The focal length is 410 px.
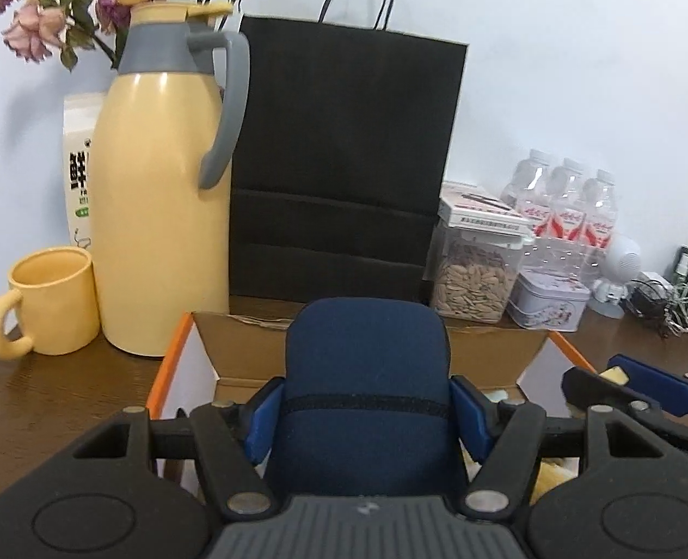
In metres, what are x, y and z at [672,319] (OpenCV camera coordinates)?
(0.600, 0.072, 0.564)

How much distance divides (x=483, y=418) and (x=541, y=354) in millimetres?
291

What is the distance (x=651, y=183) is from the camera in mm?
547

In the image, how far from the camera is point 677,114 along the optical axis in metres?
0.491

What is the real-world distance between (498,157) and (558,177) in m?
0.098

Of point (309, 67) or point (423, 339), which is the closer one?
point (423, 339)

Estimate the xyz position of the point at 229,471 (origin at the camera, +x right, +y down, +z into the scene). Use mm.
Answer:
(-22, 37, 70)

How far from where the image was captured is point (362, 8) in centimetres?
44.9

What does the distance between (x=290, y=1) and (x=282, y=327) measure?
16.71 inches

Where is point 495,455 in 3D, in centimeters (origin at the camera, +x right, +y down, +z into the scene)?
(3.0, 3.6, 7.3)

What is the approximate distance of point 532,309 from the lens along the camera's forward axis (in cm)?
48.7

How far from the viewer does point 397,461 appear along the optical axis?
11.3 cm

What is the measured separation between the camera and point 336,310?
0.160 metres

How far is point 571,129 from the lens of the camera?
20.36 inches

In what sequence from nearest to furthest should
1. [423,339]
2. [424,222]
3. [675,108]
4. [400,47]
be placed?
1. [423,339]
2. [400,47]
3. [424,222]
4. [675,108]

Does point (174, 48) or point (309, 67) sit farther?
point (309, 67)

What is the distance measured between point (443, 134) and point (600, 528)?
0.422m

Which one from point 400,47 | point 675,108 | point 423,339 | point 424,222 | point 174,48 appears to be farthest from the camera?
point 675,108

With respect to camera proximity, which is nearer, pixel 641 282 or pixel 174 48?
pixel 174 48

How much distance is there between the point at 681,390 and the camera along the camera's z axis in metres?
0.135

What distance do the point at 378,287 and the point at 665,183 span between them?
56.7cm

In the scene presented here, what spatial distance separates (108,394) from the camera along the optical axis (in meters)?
0.293
